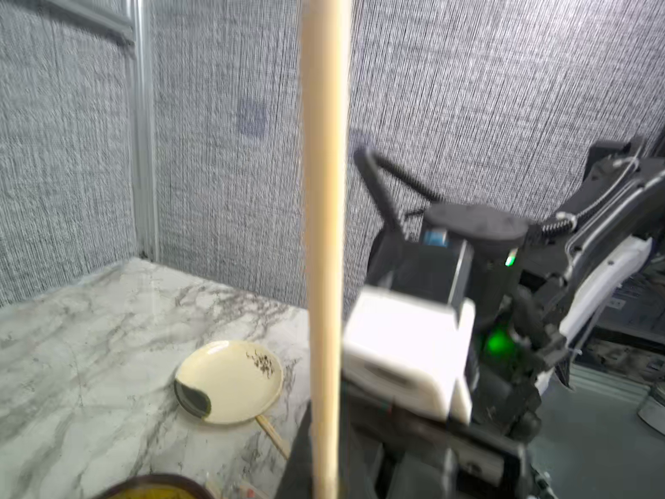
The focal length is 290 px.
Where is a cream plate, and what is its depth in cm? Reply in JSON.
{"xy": [229, 378], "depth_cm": 40.5}
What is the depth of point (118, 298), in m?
0.524
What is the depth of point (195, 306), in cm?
54.6
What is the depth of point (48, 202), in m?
0.532
